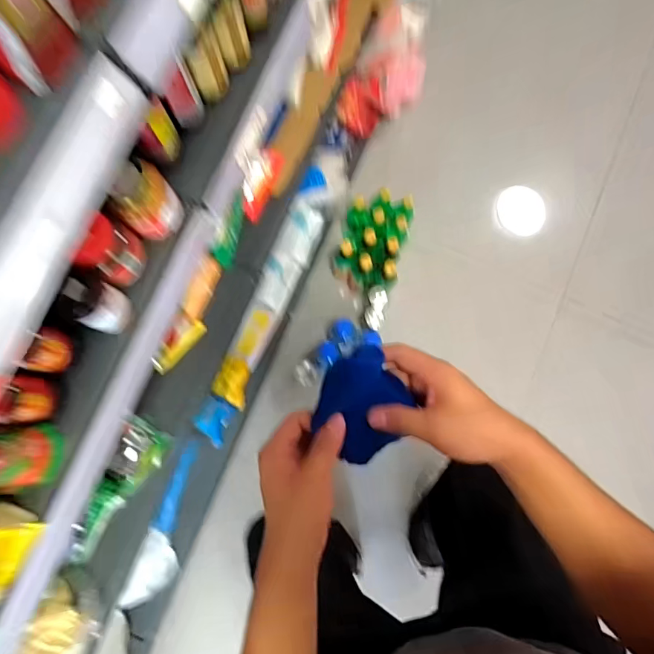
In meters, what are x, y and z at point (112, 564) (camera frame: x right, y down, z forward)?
(-0.398, 0.441, 0.812)

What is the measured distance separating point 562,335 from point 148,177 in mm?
1387

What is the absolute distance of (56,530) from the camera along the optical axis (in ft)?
1.893

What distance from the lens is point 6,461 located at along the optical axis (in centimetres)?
51.4

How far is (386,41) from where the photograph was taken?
1.160m

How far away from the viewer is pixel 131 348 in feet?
2.066

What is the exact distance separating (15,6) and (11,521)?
0.573 meters

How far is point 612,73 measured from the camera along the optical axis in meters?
1.456

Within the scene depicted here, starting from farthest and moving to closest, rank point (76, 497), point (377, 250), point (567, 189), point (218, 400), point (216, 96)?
point (567, 189)
point (377, 250)
point (218, 400)
point (216, 96)
point (76, 497)

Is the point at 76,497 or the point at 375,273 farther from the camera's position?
the point at 375,273

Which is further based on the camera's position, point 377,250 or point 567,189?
point 567,189

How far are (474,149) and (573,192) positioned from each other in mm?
628

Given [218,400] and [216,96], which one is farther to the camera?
[218,400]

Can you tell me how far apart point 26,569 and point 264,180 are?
0.774 metres

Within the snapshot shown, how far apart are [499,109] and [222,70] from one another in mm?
1825

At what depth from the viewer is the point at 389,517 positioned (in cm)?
114.7

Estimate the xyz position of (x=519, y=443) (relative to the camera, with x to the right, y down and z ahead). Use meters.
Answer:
(0.161, 0.097, 0.366)

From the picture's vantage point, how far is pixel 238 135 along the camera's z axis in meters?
0.666

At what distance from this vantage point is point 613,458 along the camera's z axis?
145.8 cm

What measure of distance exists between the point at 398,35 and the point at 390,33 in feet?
0.107

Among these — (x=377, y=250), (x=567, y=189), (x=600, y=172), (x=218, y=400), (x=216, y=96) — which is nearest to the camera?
(x=216, y=96)

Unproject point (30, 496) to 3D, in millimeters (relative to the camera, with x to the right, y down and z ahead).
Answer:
(-398, 228, 588)

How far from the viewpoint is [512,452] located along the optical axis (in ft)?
1.206
